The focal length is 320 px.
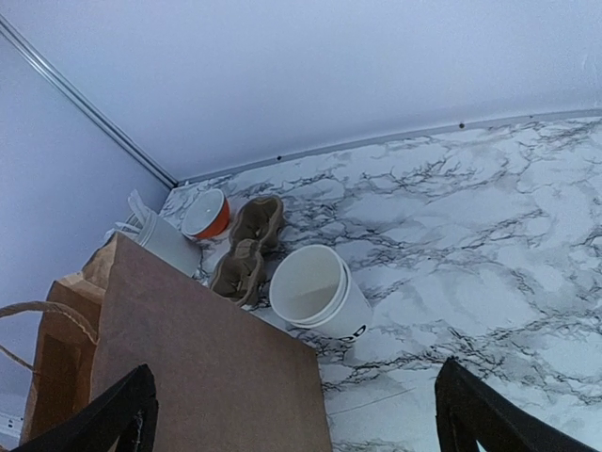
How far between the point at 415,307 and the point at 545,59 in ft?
1.392

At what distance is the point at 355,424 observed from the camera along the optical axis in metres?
0.330

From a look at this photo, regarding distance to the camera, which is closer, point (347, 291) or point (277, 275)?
point (347, 291)

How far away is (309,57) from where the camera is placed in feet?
1.657

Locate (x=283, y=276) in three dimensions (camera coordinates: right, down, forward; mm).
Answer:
(-11, 60, 363)

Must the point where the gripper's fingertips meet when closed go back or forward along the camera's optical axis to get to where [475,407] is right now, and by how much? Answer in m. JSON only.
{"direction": "back", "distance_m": 0.025}

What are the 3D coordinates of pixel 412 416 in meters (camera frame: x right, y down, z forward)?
(0.133, 0.216, 0.302)

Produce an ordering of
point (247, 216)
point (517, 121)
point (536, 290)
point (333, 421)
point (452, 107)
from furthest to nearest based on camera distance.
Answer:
point (247, 216)
point (452, 107)
point (517, 121)
point (333, 421)
point (536, 290)

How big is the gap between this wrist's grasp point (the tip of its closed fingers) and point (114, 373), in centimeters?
11.4

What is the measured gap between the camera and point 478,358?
0.299 meters

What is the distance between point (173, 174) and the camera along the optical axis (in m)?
0.977

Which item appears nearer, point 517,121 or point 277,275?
point 277,275

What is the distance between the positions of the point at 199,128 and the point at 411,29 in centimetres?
53.6

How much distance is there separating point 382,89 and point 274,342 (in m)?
0.440

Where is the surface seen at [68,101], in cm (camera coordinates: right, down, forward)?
(-64.4, -34.9, 72.9)

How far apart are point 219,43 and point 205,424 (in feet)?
1.909

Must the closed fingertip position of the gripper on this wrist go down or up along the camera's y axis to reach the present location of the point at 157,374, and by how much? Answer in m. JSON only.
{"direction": "down", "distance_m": 0.038}

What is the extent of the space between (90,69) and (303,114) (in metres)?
0.564

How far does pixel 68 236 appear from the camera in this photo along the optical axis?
72.7 cm

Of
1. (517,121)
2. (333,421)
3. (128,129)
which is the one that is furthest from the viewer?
(128,129)

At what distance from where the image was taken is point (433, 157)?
49.1 cm

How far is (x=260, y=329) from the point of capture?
307 mm

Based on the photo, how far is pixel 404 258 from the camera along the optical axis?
0.424 m

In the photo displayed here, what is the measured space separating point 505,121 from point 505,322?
1.107ft

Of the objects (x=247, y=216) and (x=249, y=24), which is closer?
(x=249, y=24)

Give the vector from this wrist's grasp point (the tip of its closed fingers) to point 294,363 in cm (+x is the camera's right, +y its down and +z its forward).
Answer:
(0.1, 10.6, 25.0)

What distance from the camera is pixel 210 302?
255mm
